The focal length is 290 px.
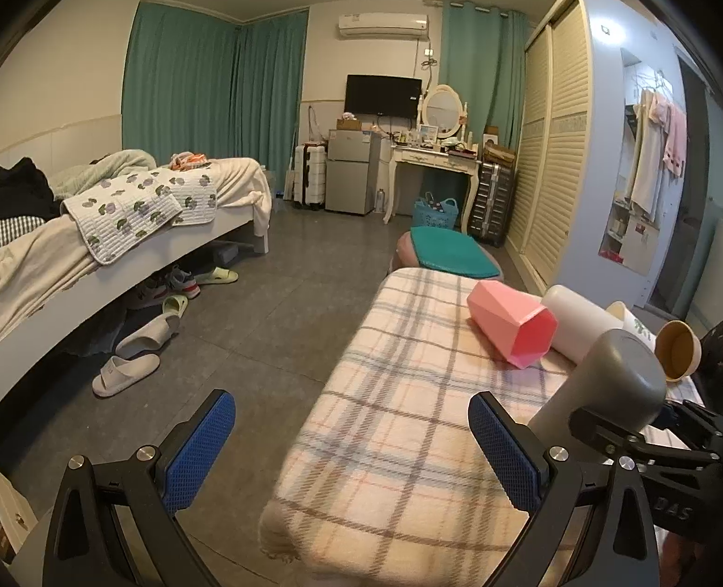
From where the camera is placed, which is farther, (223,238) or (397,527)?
(223,238)

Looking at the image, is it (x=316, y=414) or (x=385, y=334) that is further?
(x=385, y=334)

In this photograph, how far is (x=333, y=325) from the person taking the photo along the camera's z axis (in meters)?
1.146

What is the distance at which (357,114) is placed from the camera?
250.1 centimetres

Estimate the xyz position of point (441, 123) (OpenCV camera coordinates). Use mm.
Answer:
(760, -1599, 2269)

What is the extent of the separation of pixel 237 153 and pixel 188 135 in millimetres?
838

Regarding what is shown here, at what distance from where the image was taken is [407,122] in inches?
95.27

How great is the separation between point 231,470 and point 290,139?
3264mm

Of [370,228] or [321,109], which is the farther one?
[321,109]

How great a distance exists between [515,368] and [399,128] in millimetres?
2808

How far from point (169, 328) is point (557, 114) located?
96.68 inches

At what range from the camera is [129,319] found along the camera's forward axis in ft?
3.249

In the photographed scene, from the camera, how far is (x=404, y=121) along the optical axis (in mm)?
2422

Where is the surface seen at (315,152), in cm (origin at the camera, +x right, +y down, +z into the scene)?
(-41.7, -134.5, 245.3)

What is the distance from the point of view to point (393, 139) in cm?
251.2

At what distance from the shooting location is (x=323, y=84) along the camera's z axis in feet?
8.040

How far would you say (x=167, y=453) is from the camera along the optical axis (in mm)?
59

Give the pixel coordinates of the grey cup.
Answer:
(607, 379)
